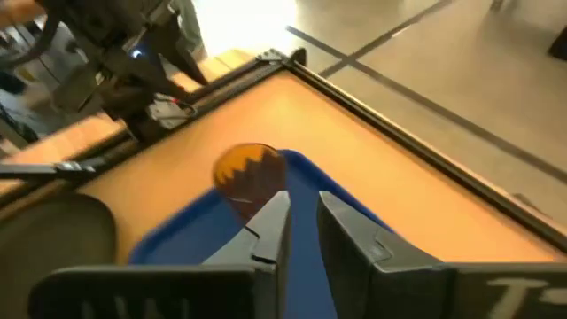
estimated 3D distance, the spot at (367, 46) to the spot at (209, 166): 82.7 inches
the spot at (138, 259) camera range: 18.7 inches
the spot at (209, 166) camera distance: 23.5 inches
depth margin the spot at (549, 47) over the spot at (272, 101): 52.7 inches
estimated depth of the spot at (431, 184): 19.7 inches
estimated 3D distance, the spot at (138, 259) to the spot at (549, 47): 111.1 inches
